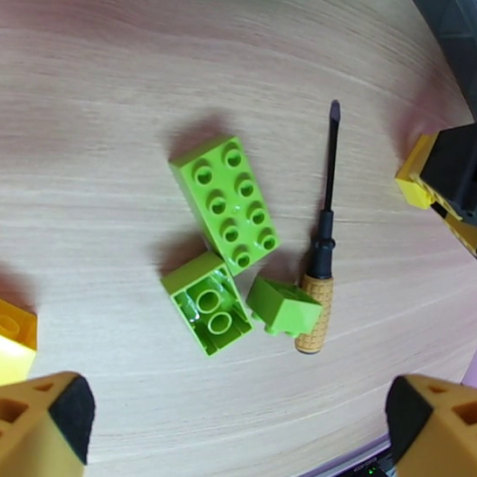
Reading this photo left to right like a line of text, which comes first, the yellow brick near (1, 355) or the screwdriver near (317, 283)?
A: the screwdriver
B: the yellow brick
B
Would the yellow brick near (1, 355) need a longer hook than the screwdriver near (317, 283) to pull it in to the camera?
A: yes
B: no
B
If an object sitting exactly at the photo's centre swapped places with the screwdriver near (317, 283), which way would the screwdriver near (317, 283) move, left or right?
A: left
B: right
A
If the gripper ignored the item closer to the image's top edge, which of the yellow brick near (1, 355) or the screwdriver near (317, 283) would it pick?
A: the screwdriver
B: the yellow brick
B
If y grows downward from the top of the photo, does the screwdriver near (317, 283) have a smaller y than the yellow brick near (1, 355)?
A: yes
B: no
A
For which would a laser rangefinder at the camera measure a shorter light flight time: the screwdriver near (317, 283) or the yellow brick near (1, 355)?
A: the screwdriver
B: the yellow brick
B
